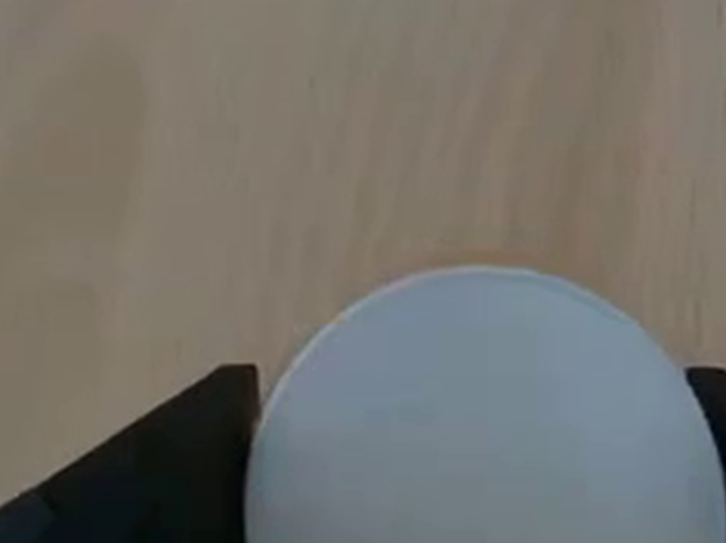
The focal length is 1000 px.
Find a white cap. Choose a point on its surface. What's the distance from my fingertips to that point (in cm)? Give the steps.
Where the fingertips would meet: pixel (489, 423), depth ≈ 11.0 cm
White cap: pixel (489, 485), depth ≈ 8.6 cm
Ahead = object depth - fingertip depth = 8.6 - 11.0 = -2.4 cm
Right of the fingertips ≈ -0.2 cm
Down from the fingertips ≈ 0.1 cm
Total distance = sqrt(ahead^2 + right^2 + down^2) = sqrt((-2.4)^2 + (-0.2)^2 + 0.1^2) = 2.4 cm
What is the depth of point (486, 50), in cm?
16.7
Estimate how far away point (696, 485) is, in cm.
8.8
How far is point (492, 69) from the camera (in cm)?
16.7
